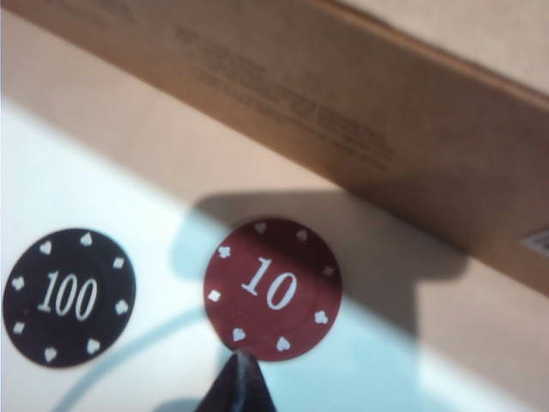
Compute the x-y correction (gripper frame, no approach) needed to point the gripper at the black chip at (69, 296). 2.0 in to the left, then 0.0 in up
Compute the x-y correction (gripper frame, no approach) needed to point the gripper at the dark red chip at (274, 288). 0.3 in to the right, then 0.2 in up
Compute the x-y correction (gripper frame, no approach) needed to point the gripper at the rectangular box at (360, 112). 0.9 in to the right, then 2.3 in up
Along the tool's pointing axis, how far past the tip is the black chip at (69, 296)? 0.7 in
